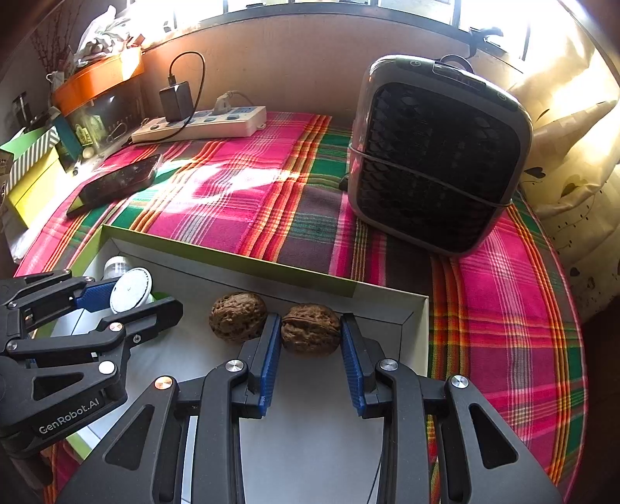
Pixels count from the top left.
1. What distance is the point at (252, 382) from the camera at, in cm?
7.2 centimeters.
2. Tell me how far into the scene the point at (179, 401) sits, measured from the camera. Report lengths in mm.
61 millimeters.
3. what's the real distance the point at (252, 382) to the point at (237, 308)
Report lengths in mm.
46 millimeters.
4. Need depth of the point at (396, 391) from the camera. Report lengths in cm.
6.4 centimeters.
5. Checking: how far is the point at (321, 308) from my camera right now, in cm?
11.4 centimeters.
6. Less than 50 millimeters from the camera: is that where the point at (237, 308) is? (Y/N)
N.
